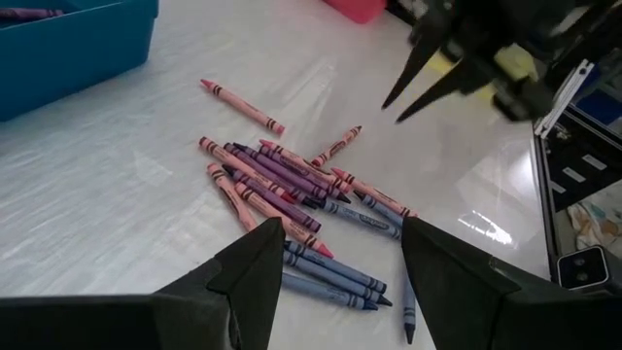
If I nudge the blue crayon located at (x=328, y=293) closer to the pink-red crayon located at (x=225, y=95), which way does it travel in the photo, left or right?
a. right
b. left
b

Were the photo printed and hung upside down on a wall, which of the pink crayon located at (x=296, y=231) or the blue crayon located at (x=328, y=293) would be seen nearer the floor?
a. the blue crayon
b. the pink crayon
b

